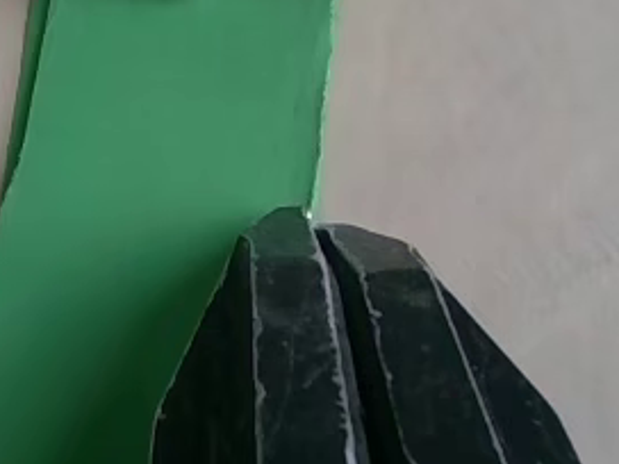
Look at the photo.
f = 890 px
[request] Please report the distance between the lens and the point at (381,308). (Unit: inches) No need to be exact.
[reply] 3 in
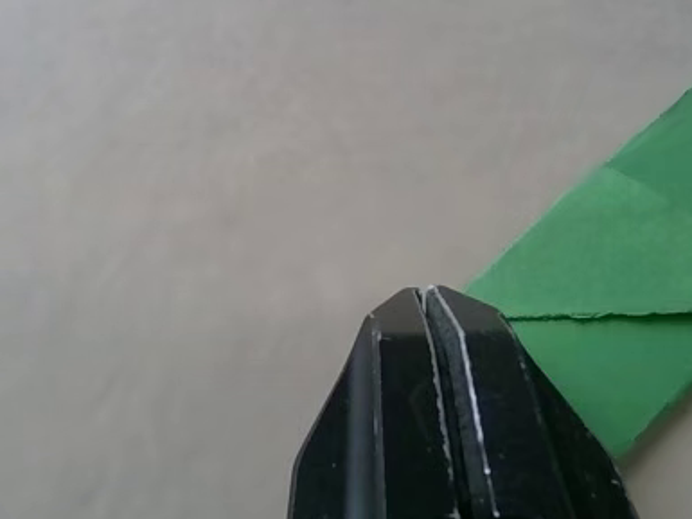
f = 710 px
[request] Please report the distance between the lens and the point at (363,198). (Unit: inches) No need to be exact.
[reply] 4 in
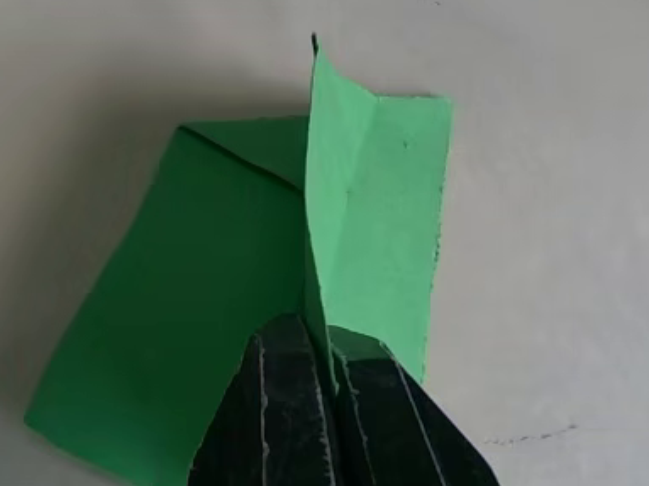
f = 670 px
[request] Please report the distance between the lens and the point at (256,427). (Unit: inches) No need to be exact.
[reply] 3 in
